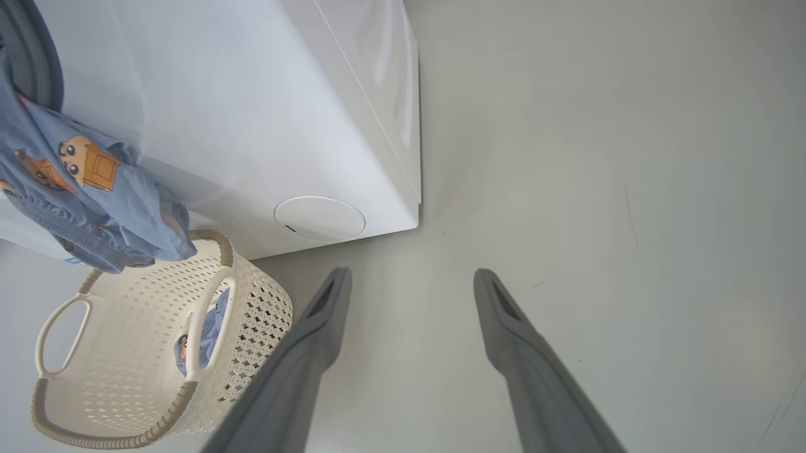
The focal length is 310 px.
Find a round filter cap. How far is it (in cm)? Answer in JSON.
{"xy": [319, 218], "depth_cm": 36.4}
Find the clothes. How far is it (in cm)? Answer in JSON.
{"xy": [82, 189], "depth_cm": 25.9}
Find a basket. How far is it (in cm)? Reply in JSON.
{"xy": [252, 328], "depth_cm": 32.8}
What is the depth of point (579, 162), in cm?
36.9
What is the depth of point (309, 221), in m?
0.37
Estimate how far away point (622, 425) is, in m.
0.24
